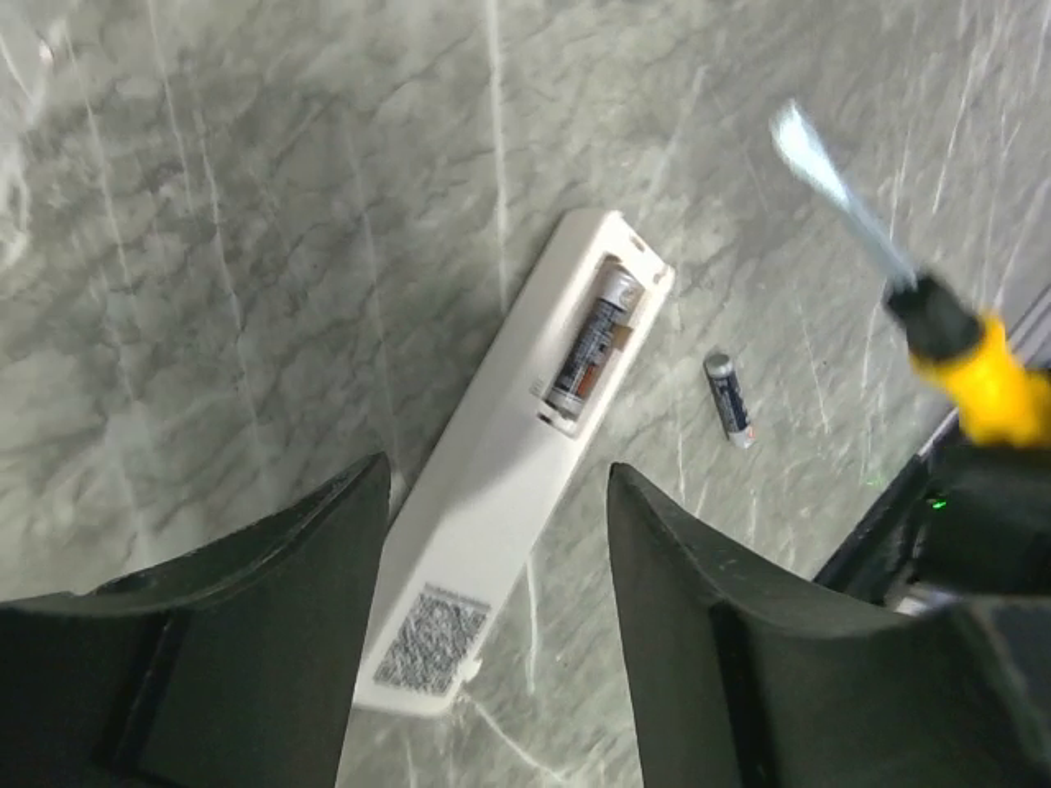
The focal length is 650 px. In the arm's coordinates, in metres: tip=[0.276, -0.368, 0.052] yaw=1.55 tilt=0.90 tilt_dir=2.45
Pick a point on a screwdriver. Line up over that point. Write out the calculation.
Screwdriver: at (958, 345)
Spot straight below the gripper: (417, 436)
Error right in the image ~ 0.070 m
Error up in the image ~ 0.032 m
Image right, in the arm's axes = (cos(yaw), sin(yaw)) = (cos(1.55), sin(1.55)) = (0.021, 1.000)
Image up, in the arm's axes = (-sin(yaw), cos(yaw)) = (-1.000, 0.021)
Move = error right * image right + error up * image up = 0.070 * (0.021, 1.000) + 0.032 * (-1.000, 0.021) = (-0.031, 0.071) m
New position = tip + move = (0.276, -0.368) + (-0.031, 0.071) = (0.245, -0.297) m
Length of the move = sqrt((-0.031)**2 + 0.071**2) = 0.077 m
Lined up before the move (within 0.02 m)? 0.077 >= 0.02, so no
